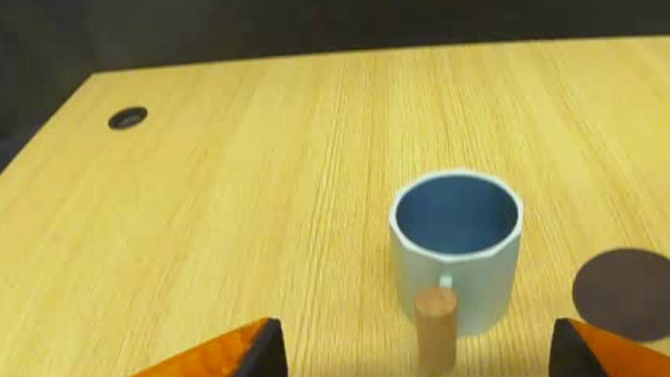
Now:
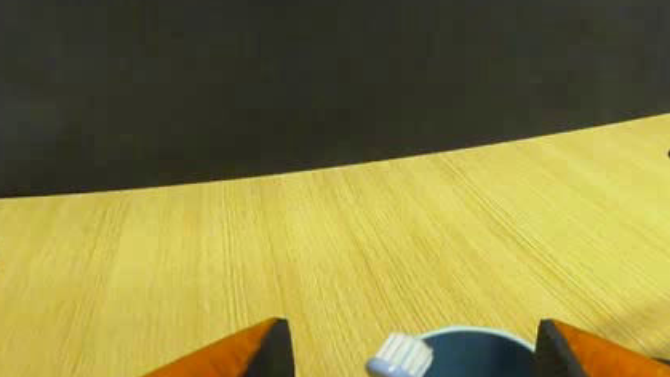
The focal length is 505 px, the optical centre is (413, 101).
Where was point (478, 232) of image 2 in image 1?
[549, 108]
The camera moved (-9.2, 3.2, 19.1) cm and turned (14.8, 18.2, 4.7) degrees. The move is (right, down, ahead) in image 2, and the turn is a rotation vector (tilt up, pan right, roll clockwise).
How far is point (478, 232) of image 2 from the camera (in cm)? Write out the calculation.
Match in image 1: (549, 108)
Lens distortion: too large to triangulate
Depth ≈ 51.0 cm
